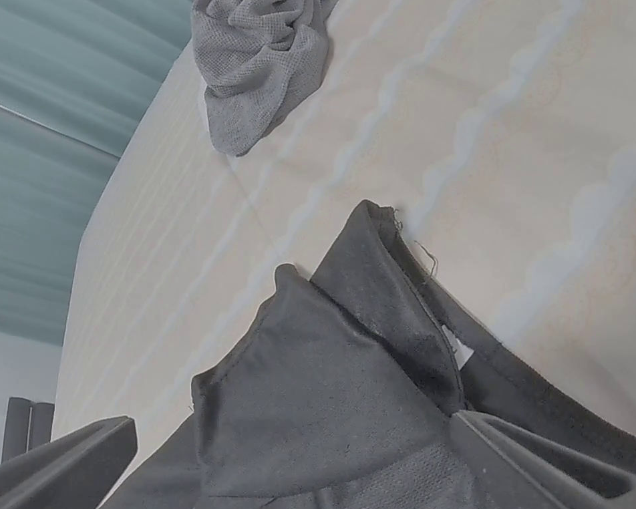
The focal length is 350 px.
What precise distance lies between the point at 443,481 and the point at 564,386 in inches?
2.33

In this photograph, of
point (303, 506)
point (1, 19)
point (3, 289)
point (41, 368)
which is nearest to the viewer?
point (303, 506)

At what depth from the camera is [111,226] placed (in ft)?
2.80

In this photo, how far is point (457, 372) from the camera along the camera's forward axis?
0.444 ft

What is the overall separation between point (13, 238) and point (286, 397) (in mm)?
2040

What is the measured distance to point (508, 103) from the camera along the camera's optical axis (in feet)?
0.53

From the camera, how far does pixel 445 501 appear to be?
0.12 metres

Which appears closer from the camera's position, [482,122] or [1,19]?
[482,122]

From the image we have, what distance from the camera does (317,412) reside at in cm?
17.4

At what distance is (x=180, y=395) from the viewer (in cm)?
29.5

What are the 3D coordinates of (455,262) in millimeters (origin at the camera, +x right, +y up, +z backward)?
(66, -4, -161)

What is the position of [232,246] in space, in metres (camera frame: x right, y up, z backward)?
(-0.077, 0.007, -0.309)

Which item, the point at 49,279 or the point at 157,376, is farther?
the point at 49,279

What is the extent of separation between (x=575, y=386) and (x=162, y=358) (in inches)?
14.27

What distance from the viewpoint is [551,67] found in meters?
0.15

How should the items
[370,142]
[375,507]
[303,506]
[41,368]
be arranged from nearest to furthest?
[375,507] → [303,506] → [370,142] → [41,368]

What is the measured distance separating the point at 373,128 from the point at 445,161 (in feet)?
0.22

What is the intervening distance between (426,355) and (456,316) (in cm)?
2.3

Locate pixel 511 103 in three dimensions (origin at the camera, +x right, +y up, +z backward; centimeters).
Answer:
(10.0, 7.6, -15.8)

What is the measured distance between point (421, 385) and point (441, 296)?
0.137 ft

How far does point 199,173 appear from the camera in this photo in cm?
43.4

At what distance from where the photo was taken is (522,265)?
13.7cm

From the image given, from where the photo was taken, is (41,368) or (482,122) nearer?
(482,122)
